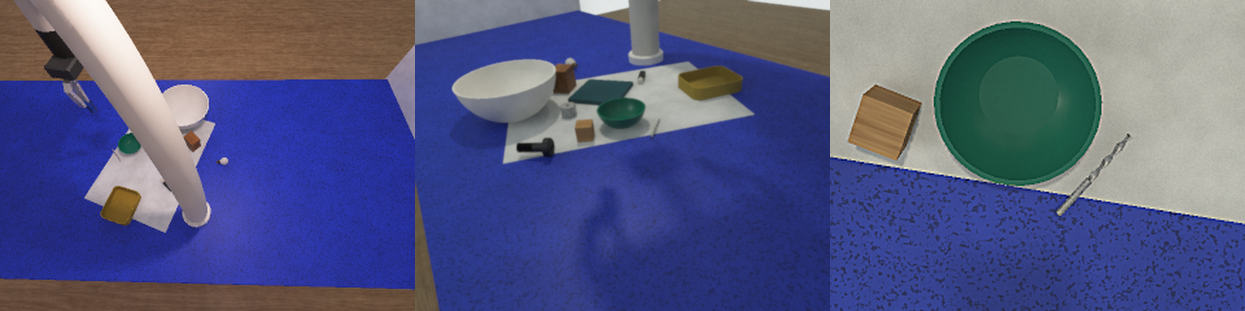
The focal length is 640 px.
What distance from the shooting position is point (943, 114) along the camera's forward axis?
0.330 meters

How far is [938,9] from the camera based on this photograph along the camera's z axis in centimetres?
34.1

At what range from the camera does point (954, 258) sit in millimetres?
385

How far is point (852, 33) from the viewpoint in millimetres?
345

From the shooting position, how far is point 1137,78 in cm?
35.3

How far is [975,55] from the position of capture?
335 millimetres
